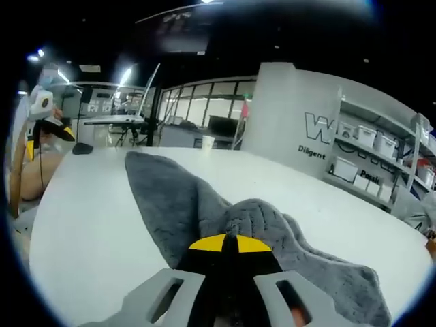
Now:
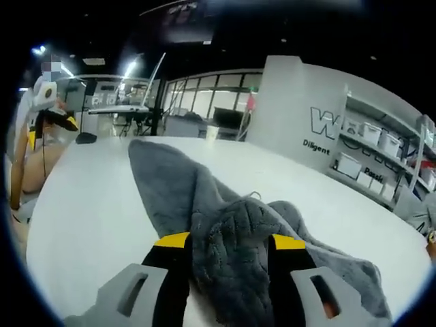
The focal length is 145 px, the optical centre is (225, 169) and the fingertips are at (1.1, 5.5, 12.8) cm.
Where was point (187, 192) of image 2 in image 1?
[187, 207]
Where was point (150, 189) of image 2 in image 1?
[148, 203]
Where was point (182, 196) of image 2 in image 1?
[181, 211]
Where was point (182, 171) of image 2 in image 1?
[180, 184]
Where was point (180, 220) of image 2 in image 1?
[181, 235]
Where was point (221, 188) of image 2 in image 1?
[223, 200]
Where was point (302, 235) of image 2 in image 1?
[301, 244]
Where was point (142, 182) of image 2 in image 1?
[140, 197]
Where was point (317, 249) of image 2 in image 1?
[317, 258]
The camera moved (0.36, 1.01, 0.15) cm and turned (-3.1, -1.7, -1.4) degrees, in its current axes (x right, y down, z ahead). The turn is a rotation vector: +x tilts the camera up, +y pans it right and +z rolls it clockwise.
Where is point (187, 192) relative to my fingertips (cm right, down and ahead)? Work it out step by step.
In image 1: (187, 207)
Lens distortion: small
Corrected for the turn = (187, 207) rotated by (3.1, 1.7, 1.4) degrees = (191, 198)
Shift in y = 198 − 192 = 6 px, too small to triangulate
Estimated depth ≈ 24.4 cm
Right of the camera ≈ -6.7 cm
Down from the camera ≈ 4.0 cm
Offset = (right, down, depth) − fingertips = (-6.7, 4.0, 24.4) − (1.1, 5.5, 12.8) = (-7.8, -1.5, 11.6) cm
If I closed now, would that point be between the fingertips? no
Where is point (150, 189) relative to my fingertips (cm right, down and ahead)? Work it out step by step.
In image 1: (148, 203)
Lens distortion: too large to triangulate
Estimated depth ≈ 22.0 cm
Right of the camera ≈ -12.8 cm
Down from the camera ≈ 3.3 cm
Offset = (right, down, depth) − fingertips = (-12.8, 3.3, 22.0) − (1.1, 5.5, 12.8) = (-13.9, -2.2, 9.2) cm
If I closed now, would that point be between the fingertips? no
